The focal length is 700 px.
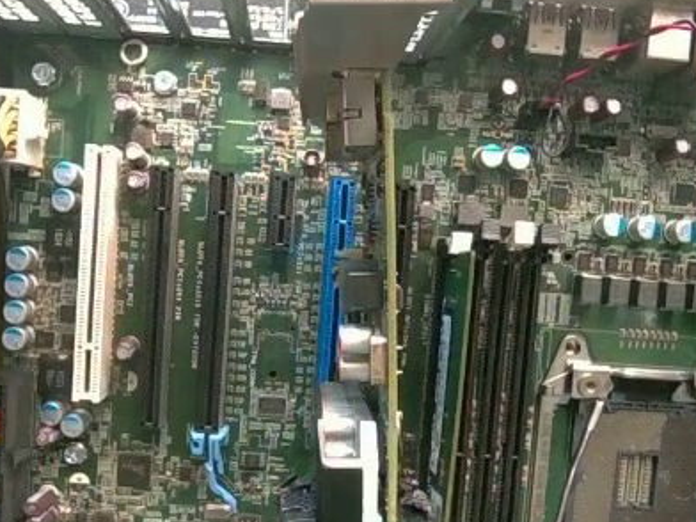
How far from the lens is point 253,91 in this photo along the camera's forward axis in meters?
0.245

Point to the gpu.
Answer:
(352, 473)

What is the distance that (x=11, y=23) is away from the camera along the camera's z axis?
0.228m

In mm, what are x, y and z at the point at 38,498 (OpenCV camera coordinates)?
(-107, 82, 231)

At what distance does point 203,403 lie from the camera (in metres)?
0.242

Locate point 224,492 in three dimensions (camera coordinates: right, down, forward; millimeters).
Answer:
(-42, 78, 231)

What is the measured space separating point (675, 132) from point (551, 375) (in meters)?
0.097

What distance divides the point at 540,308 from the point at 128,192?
152 mm

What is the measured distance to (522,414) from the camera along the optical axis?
0.819 ft

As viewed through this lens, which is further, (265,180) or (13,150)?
(265,180)

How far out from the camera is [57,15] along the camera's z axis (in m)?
0.219

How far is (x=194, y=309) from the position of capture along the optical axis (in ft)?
0.802

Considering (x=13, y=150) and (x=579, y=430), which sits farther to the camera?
(x=579, y=430)

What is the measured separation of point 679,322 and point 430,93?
123mm

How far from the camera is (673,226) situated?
0.252 m

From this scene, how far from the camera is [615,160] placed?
25.6cm

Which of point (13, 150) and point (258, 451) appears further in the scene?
point (258, 451)

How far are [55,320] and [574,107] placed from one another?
0.642ft
